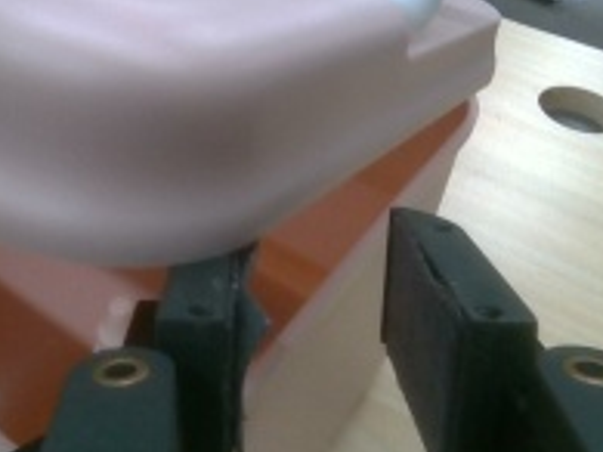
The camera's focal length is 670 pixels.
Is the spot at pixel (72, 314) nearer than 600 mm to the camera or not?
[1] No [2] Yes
[2]
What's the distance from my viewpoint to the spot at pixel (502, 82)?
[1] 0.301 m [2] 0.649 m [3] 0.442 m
[3]
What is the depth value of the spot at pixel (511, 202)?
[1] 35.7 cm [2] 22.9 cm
[1]
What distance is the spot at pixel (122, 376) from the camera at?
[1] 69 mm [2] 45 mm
[1]
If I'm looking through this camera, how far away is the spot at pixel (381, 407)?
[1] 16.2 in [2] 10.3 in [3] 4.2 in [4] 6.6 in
[2]
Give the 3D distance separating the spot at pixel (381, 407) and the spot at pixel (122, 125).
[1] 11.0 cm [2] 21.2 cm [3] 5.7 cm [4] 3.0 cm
[2]
